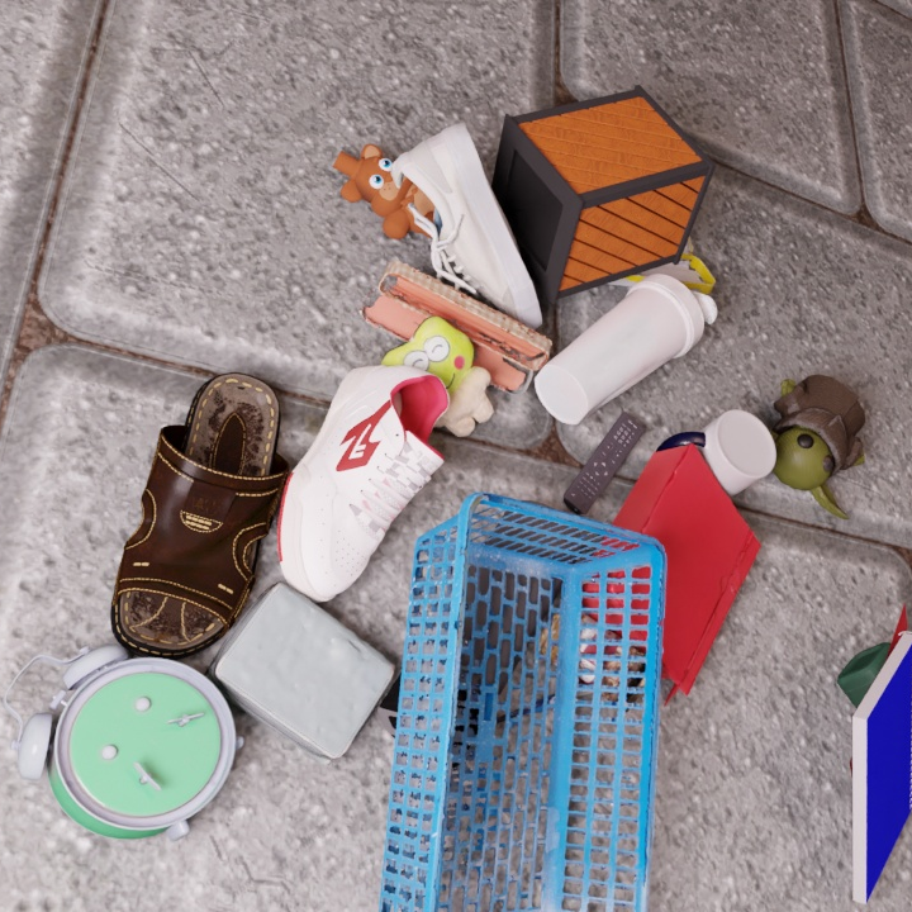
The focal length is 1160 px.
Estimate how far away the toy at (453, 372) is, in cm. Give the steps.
Edges: (415, 329), (491, 417)
True size across the line of sight ≈ 11.2 cm
Size in pixels = √((491 - 415)² + (417 - 329)²) = 116 px
Depth = focal length × true size / size in pixels = 1160 × 11.2 / 116 = 112.0 cm
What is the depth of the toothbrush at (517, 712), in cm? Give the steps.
Edges: (477, 693), (553, 704)
True size across the line of sight ≈ 7.1 cm
Size in pixels = √((553 - 477)² + (704 - 693)²) = 77 px
Depth = focal length × true size / size in pixels = 1160 × 7.1 / 77 = 107.0 cm
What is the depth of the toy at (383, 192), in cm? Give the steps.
Edges: (342, 152), (420, 233)
True size across the line of sight ≈ 11.5 cm
Size in pixels = √((420 - 342)² + (233 - 152)²) = 112 px
Depth = focal length × true size / size in pixels = 1160 × 11.5 / 112 = 119.1 cm
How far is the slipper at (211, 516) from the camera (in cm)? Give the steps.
Edges: (248, 374), (160, 657)
True size across the line of sight ≈ 24.1 cm
Size in pixels = √((248 - 160)² + (657 - 374)²) = 296 px
Depth = focal length × true size / size in pixels = 1160 × 24.1 / 296 = 94.4 cm
